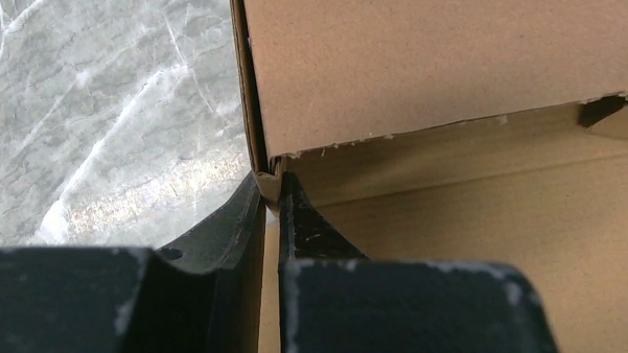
Input: Estimate how far from the lens the brown cardboard paper box @ [420, 79] is. Answer in millimeters. Digits only.
Output: 95
Input: For alignment with the brown cardboard paper box @ [420, 79], is a rightward move of the end effector required?
Output: Yes.
